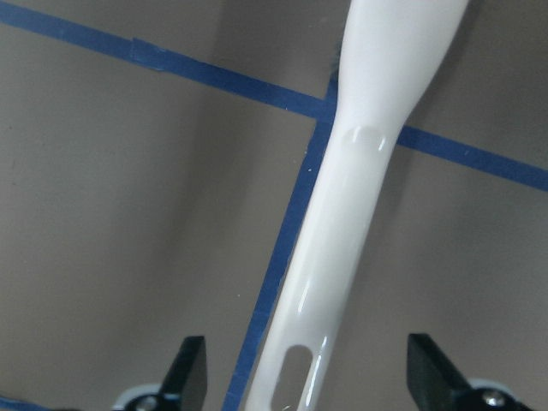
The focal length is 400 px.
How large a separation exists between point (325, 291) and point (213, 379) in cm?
14.3

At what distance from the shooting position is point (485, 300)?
0.219 metres

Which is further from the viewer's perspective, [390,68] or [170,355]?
[170,355]

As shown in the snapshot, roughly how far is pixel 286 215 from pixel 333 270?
75mm

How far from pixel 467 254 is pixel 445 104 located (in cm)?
8.1

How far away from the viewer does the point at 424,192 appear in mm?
204

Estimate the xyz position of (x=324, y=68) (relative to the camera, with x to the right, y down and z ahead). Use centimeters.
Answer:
(2.1, -6.4, 18.9)

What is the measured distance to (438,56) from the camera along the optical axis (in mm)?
138

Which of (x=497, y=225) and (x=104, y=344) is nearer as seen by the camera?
(x=497, y=225)

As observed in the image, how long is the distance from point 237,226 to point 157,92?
0.080 meters

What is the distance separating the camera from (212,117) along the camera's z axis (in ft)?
0.655

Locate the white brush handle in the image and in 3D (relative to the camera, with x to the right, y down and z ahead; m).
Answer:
[342, 231], at (0.022, 0.010, 0.139)

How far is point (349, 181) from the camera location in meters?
0.138

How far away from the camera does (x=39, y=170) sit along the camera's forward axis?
0.214 meters

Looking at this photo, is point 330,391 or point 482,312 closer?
point 482,312

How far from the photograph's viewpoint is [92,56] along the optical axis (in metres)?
0.195

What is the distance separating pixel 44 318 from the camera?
0.241 metres

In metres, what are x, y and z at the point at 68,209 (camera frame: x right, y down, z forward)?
(-0.117, 0.004, 0.219)
